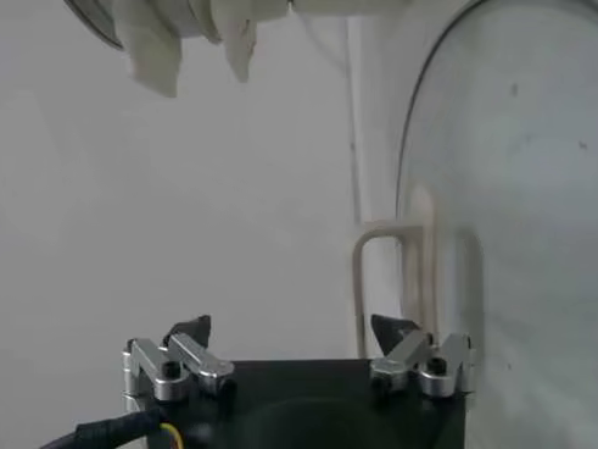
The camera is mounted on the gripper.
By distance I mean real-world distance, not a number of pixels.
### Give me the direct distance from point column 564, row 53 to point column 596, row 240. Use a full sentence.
In the real scene, point column 564, row 53 and point column 596, row 240 are separated by 3 inches, point to point.

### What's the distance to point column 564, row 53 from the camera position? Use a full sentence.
As far as I can tell, point column 564, row 53 is 6 inches from the camera.

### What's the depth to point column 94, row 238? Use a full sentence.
The estimated depth of point column 94, row 238 from the camera is 23 inches.

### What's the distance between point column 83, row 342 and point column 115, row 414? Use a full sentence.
Point column 83, row 342 and point column 115, row 414 are 5 inches apart.

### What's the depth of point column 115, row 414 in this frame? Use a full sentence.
The z-distance from the camera to point column 115, row 414 is 24 inches.

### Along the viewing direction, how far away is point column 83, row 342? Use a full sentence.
The distance from the camera to point column 83, row 342 is 24 inches.

